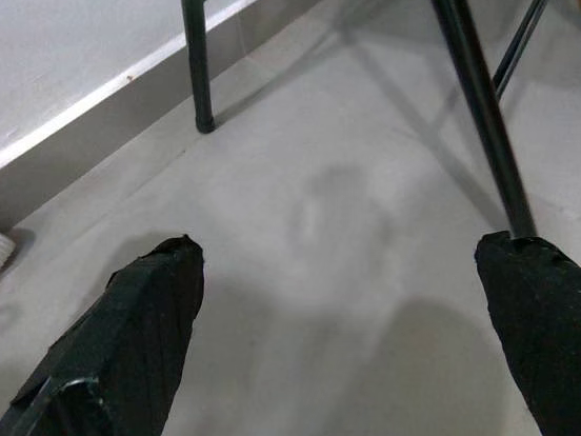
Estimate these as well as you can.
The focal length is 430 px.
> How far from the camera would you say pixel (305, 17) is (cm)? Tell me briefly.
Pixel (305, 17) lies at roughly 73.1 centimetres from the camera.
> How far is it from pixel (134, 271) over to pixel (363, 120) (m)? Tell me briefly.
The direct distance between pixel (134, 271) and pixel (363, 120) works out to 0.524 metres.
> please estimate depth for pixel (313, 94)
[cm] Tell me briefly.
From the viewpoint of this photo, pixel (313, 94) is 61.3 centimetres away.
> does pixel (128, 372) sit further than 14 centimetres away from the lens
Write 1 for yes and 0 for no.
0
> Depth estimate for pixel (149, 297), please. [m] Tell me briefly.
Pixel (149, 297) lies at roughly 0.076 metres from the camera.
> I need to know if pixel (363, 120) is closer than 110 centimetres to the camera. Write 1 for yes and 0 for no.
1
